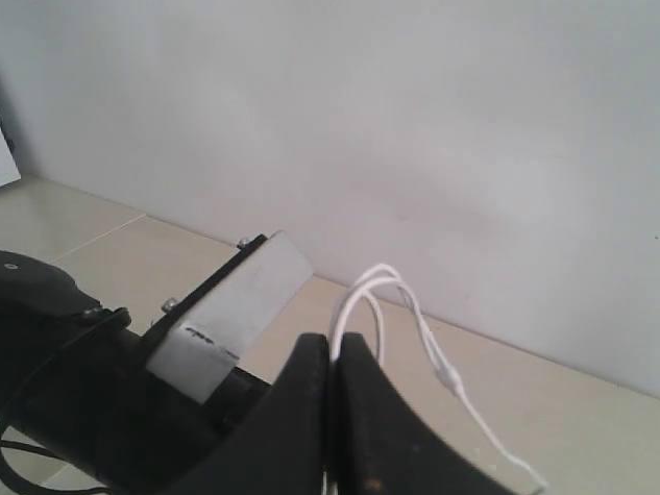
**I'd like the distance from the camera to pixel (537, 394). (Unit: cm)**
About 52.4 cm from the camera.

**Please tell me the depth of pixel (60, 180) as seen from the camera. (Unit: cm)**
Around 108.3 cm.

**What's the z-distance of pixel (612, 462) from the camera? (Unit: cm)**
45.5 cm from the camera.

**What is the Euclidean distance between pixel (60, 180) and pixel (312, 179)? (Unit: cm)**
69.9 cm or so.

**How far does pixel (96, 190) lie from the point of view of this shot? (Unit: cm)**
Approximately 101.1 cm.

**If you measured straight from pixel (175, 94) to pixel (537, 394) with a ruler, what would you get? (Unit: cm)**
59.5 cm

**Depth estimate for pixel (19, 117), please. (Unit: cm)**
That's 106.5 cm.

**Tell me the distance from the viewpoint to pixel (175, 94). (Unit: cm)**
Its depth is about 72.5 cm.

